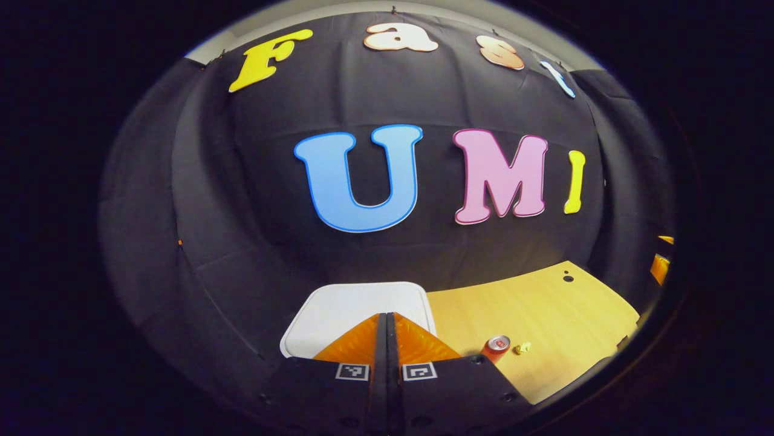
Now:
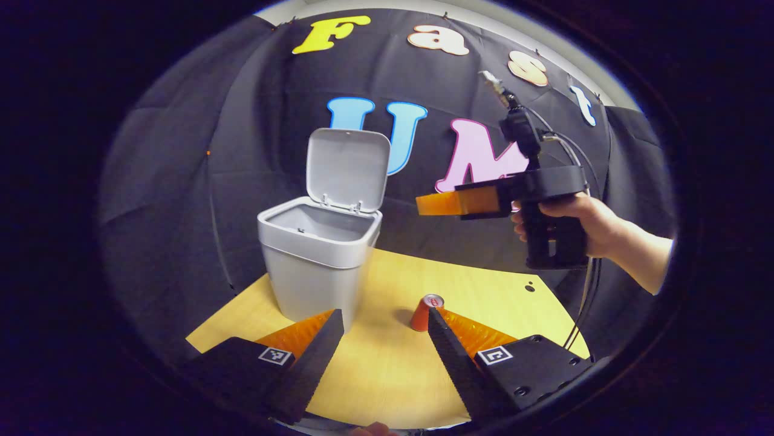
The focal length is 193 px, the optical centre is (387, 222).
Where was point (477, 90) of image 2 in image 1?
[466, 90]
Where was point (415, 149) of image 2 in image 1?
[421, 182]
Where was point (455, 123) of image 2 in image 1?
[458, 137]
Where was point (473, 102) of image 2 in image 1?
[468, 105]
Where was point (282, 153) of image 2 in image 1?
[262, 222]
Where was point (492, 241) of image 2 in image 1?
[524, 251]
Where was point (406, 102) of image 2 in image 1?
[393, 124]
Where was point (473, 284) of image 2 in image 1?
[519, 300]
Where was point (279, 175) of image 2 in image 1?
[269, 250]
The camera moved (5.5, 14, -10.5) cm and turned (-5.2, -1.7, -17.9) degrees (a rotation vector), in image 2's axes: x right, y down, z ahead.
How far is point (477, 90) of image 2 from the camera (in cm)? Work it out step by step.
Match in image 1: (466, 90)
Lens distortion: too large to triangulate
Estimated depth ≈ 45.6 cm
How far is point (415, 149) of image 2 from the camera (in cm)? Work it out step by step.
Match in image 1: (421, 182)
Lens distortion: too large to triangulate
Estimated depth ≈ 58.7 cm
